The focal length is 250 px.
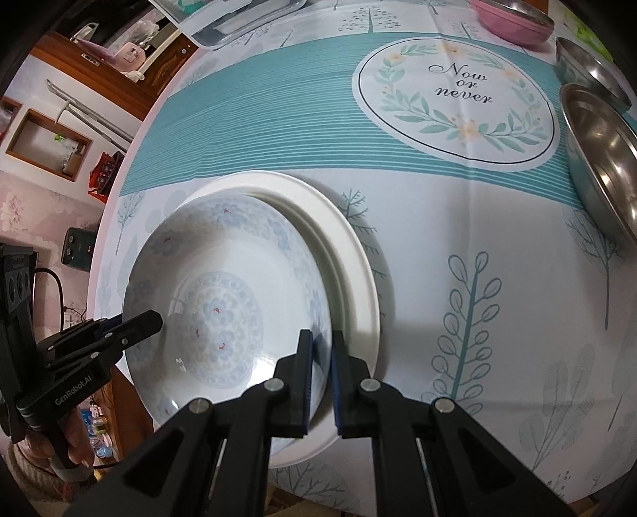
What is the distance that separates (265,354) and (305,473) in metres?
0.101

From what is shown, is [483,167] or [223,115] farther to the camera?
[223,115]

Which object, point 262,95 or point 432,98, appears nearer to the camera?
point 432,98

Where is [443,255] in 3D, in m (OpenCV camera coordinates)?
(0.074, -0.011, 0.132)

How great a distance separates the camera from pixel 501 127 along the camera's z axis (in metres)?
0.125

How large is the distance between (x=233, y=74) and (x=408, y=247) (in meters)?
0.345

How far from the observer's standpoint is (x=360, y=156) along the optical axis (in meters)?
0.160

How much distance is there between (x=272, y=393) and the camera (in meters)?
0.073

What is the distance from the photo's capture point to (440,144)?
0.141 m

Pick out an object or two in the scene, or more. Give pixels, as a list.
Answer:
- smaller steel bowl (585,64)
- pink bowl (513,20)
- large steel bowl (605,158)

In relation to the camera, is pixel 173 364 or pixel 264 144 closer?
pixel 173 364

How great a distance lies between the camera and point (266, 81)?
8.51 inches

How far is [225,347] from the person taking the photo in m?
0.152

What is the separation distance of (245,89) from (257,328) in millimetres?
279

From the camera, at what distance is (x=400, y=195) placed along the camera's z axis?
0.479 feet

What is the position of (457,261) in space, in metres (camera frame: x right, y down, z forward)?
(0.082, -0.008, 0.128)

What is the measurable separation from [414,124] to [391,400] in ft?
0.593

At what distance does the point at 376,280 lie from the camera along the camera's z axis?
0.143 m
